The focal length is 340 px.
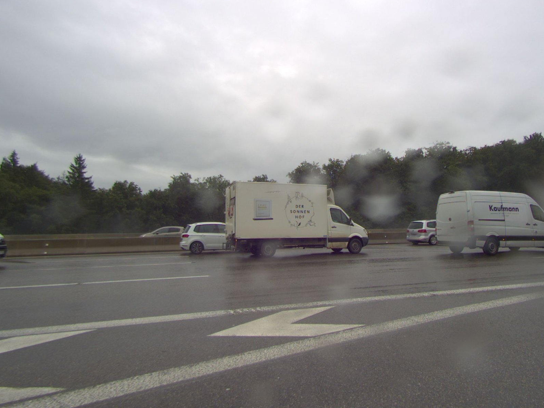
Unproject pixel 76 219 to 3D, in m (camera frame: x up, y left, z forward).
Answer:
(-3.38, 45.49, 80.18)

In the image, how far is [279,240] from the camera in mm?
15595

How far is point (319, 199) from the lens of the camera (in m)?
15.3

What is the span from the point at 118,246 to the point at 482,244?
1793cm

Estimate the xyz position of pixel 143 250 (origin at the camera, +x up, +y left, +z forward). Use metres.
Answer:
(-2.56, 7.31, 19.46)

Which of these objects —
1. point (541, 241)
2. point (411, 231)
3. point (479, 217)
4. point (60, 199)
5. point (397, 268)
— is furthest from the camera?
point (60, 199)

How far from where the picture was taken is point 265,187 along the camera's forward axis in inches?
571

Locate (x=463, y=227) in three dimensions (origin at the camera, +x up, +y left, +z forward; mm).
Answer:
(-908, -7709, 13407)

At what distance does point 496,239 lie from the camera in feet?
45.4

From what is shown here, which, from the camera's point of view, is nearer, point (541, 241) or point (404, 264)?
point (404, 264)

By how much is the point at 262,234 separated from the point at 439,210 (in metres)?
7.77

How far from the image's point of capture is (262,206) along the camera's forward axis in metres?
14.4

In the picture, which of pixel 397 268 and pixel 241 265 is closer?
pixel 397 268

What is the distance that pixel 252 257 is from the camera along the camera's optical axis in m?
14.4

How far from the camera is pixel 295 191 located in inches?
587

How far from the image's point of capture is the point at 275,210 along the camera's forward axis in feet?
47.9

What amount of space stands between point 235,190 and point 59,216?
251 ft

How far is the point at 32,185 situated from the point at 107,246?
73650mm

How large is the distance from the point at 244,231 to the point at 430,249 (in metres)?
7.92

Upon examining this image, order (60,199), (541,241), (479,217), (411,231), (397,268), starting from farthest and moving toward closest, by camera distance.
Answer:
(60,199) > (411,231) > (541,241) > (479,217) > (397,268)

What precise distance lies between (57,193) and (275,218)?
82521mm

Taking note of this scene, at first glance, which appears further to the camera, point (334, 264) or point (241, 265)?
point (334, 264)

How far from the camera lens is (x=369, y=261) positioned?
10095 mm
